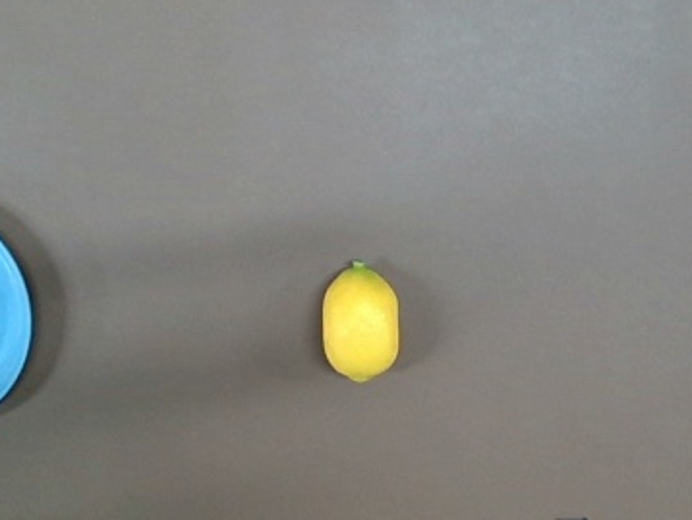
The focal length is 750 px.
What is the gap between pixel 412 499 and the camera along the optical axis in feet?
2.10

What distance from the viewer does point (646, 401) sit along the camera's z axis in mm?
614

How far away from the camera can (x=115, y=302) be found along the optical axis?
0.63 m

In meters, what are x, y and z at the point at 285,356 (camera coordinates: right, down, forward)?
(-0.050, 0.080, 0.626)

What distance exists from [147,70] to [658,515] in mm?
564

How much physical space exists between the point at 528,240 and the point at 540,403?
0.454 feet

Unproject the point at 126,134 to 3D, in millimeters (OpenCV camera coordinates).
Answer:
(-173, -100, 603)

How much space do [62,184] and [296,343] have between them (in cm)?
22.8

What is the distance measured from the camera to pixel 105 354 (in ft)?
2.08

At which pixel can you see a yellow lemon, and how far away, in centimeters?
(358, 321), 55.9 centimeters

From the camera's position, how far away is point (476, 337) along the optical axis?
614 mm

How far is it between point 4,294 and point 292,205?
0.798 ft

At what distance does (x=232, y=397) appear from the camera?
0.64m

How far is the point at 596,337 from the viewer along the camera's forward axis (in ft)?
1.99

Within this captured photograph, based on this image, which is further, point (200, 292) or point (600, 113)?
point (200, 292)

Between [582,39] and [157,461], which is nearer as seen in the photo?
[582,39]

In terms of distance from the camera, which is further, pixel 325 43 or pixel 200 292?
pixel 200 292

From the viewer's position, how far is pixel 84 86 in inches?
23.56
